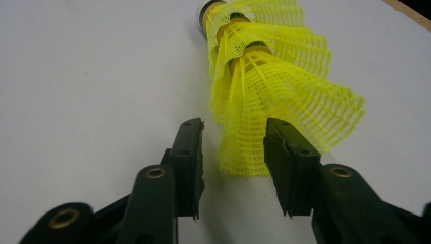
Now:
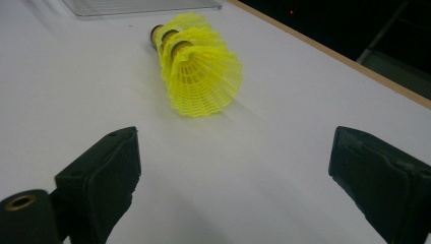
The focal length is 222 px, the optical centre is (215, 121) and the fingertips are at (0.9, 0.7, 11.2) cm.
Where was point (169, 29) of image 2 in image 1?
[232, 12]
